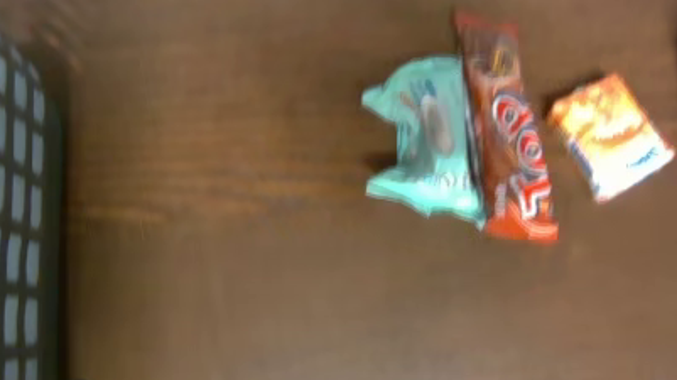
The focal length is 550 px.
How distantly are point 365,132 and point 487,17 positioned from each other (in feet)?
0.425

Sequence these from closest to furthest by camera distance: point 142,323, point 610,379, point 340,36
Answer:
point 610,379 → point 142,323 → point 340,36

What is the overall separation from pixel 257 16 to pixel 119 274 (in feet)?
0.726

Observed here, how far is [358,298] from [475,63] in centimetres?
18.4

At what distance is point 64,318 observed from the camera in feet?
1.284

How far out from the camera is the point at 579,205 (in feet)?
1.239

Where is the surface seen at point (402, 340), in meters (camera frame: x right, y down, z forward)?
(0.044, 0.102, 0.366)

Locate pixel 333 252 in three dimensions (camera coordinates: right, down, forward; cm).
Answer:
(-0.3, 4.4, 38.6)

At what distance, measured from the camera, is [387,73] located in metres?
0.416

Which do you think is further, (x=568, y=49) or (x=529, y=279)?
(x=568, y=49)

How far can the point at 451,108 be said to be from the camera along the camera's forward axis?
1.199ft

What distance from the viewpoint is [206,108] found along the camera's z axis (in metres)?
0.422

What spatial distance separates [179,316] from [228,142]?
130mm

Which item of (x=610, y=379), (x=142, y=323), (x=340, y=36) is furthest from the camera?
(x=340, y=36)

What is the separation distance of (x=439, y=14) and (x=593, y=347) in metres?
0.266

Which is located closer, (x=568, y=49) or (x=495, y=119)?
(x=495, y=119)

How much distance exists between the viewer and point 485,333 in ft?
1.188

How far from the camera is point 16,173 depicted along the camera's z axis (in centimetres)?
33.7

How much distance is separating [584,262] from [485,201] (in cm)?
8.6

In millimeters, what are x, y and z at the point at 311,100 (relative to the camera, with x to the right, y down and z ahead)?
(-20, -66, 416)

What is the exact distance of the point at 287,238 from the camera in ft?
1.283

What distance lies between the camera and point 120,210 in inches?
16.05
